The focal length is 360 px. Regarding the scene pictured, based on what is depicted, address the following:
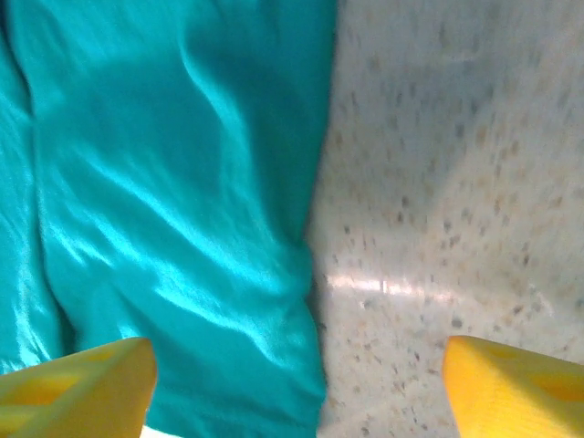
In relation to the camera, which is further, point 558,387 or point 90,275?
point 90,275

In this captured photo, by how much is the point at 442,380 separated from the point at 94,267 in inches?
5.79

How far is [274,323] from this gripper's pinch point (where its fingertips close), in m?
0.040

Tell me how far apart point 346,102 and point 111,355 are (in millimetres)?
92

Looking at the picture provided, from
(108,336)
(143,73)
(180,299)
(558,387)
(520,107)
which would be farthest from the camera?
(108,336)

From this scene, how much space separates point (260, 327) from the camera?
133mm

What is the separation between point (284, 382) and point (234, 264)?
5.5 cm

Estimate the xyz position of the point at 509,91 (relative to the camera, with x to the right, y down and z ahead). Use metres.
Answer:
(0.057, -0.035, 0.094)

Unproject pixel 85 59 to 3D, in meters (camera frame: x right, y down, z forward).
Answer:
(-0.077, -0.060, 0.130)

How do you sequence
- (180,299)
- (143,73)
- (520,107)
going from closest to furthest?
(520,107)
(143,73)
(180,299)

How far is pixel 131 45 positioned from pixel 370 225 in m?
0.102

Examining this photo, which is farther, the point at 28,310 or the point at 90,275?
the point at 28,310

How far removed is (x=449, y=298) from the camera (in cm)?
11.5

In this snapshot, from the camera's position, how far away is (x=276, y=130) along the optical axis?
110 mm

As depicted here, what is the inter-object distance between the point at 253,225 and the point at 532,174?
8.3 cm

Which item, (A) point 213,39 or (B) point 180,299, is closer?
(A) point 213,39

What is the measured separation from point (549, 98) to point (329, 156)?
0.199ft

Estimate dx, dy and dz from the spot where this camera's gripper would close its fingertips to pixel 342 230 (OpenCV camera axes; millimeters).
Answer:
(15, -32, 28)

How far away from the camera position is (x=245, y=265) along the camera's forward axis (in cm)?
12.4

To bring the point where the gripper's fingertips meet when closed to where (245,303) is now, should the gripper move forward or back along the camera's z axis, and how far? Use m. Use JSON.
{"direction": "forward", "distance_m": 0.038}

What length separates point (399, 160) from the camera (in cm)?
10.8

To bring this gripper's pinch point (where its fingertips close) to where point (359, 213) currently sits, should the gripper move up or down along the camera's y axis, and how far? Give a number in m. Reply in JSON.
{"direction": "up", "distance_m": 0.037}

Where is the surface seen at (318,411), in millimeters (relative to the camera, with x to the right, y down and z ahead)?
(10, 78, 147)

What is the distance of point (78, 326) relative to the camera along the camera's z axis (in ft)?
0.578

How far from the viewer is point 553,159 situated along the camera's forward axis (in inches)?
3.73

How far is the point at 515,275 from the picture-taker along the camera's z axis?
0.348ft

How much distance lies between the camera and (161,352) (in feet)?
0.523
